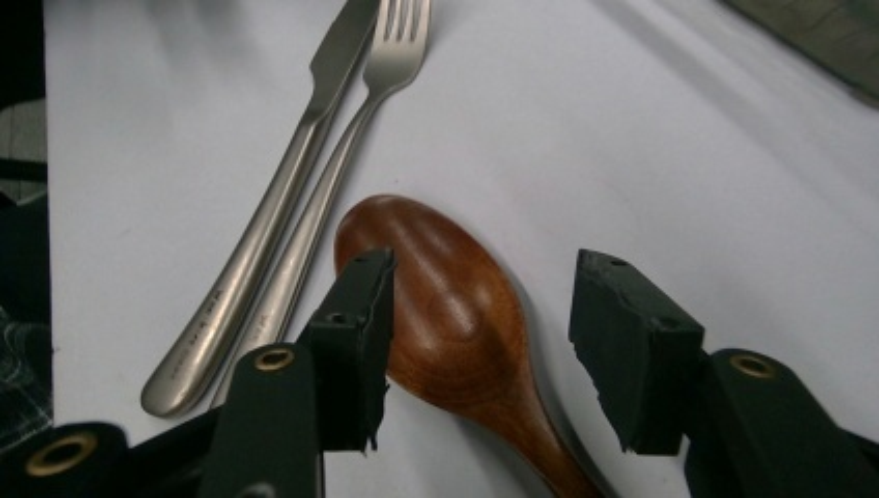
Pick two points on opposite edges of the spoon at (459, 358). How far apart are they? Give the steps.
Real size ≈ 3.1 cm
Edges: (404, 387), (526, 325)
Size in pixels = √((526 − 404)² + (387 − 325)²) = 137 px
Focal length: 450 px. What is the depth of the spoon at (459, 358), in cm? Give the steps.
Distance from the camera = focal length × real size ÷ size in pixels = 450 × 3.1 ÷ 137 = 10.2 cm
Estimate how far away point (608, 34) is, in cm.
16.2
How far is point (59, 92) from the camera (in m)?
0.226
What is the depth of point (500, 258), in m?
0.132
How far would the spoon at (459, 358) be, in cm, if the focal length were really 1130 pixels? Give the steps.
Distance from the camera = focal length × real size ÷ size in pixels = 1130 × 3.1 ÷ 137 = 25.6 cm
